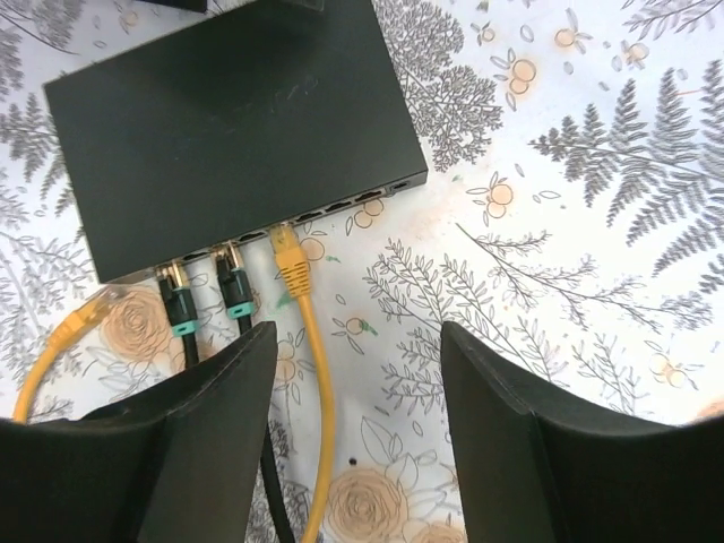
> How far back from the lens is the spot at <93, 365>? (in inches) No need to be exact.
9 in
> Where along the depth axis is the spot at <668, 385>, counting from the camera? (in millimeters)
200 mm
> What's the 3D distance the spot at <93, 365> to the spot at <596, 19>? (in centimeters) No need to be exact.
30 cm
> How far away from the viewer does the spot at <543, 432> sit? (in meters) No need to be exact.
0.06 m
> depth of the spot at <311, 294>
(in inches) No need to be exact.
9 in
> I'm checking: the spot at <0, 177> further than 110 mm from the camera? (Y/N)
Y
